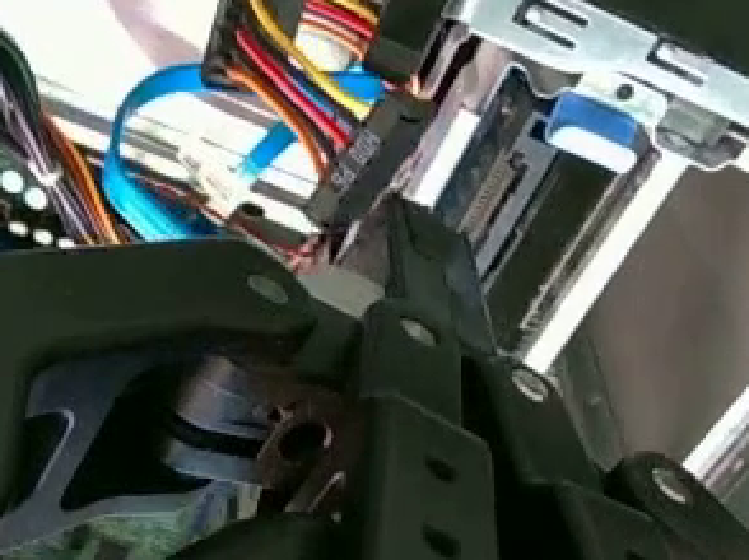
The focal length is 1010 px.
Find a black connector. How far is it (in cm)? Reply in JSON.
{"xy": [385, 138], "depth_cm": 15.6}
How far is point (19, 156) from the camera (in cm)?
29.0
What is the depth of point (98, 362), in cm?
9.7
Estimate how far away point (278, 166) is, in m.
0.340
